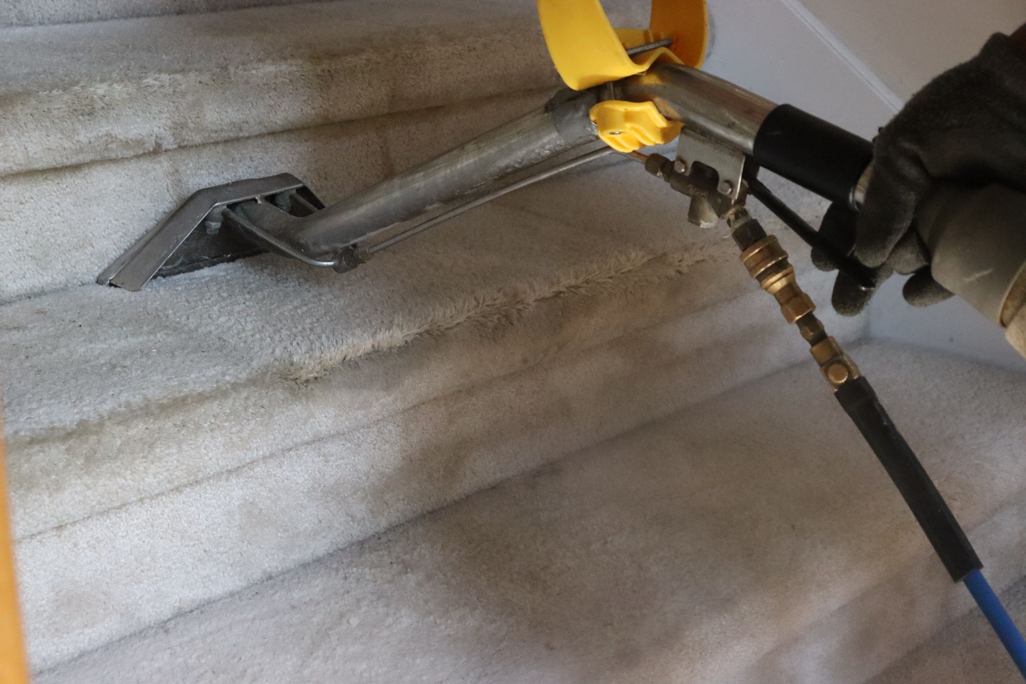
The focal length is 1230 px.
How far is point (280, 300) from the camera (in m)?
1.066
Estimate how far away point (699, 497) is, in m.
1.082
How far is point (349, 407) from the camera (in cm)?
97.2
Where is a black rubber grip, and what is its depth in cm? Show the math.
Location: (909, 478)
Opposite edges: (849, 381), (969, 572)
Size in the image = sqrt((969 - 849)**2 + (572 - 381)**2) = 226 px
Physical size ~ 13.7 cm
Depth = focal length * physical size / size in the image = 1230 * 13.7 / 226 = 74.6 cm
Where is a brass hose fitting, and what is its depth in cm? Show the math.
Location: (789, 293)
Opposite edges: (731, 209), (846, 381)
Size in the image = sqrt((846 - 731)**2 + (381 - 209)**2) = 207 px
Physical size ~ 12.7 cm
Depth = focal length * physical size / size in the image = 1230 * 12.7 / 207 = 75.5 cm
